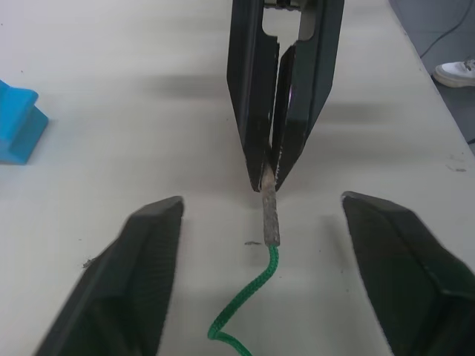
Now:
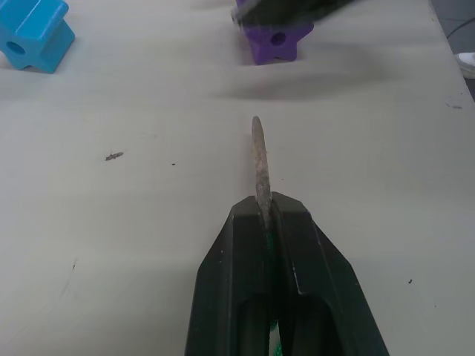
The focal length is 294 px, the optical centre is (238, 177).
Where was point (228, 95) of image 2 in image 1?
[213, 177]
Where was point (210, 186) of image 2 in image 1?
[200, 294]
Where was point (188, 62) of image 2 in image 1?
[168, 140]
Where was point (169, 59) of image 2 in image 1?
[148, 138]
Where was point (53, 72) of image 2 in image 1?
[25, 163]
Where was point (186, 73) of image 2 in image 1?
[167, 153]
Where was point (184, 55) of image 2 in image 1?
[164, 133]
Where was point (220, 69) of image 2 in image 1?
[203, 146]
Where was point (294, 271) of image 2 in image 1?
on the gripper
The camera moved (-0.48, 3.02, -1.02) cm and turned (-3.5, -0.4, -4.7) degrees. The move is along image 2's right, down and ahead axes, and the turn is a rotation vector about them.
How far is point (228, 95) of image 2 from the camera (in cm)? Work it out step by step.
In image 1: (213, 177)
Lens distortion: small
Without the rotation = (213, 177) rotated by (3.5, 0.4, 4.7) degrees = (216, 157)
Disparity in y = 157 − 95 = 62 px
Pixels from centre = 157 − 177 = -20 px
Depth = (focal length × move down − pixels from centre × move ahead) / disparity = (294 × 3.02 − (-20) × (-1.02)) / 62 = (887.88 − 20.4) / 62 = 867.48 / 62 = 14.0 cm
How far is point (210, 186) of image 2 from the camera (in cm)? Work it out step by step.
In image 1: (200, 294)
Lens distortion: small
Without the rotation = (200, 294) rotated by (3.5, 0.4, 4.7) degrees = (194, 270)
Disparity in y = 270 − 186 = 84 px
Pixels from centre = 270 − 177 = 93 px
Depth = (focal length × move down − pixels from centre × move ahead) / disparity = (294 × 3.02 − 93 × (-1.02)) / 84 = (887.88 − (-94.86)) / 84 = 982.74 / 84 = 11.7 cm
